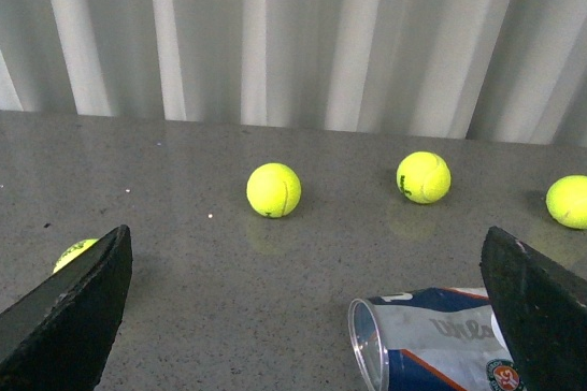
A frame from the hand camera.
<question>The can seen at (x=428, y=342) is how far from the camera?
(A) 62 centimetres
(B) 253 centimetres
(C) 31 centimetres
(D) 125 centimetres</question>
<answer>(C)</answer>
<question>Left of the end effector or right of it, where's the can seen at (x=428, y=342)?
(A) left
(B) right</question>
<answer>(B)</answer>
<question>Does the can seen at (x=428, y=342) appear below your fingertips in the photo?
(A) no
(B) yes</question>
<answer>(B)</answer>
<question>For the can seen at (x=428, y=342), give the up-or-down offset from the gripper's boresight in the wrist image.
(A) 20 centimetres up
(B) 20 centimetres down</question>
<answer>(B)</answer>
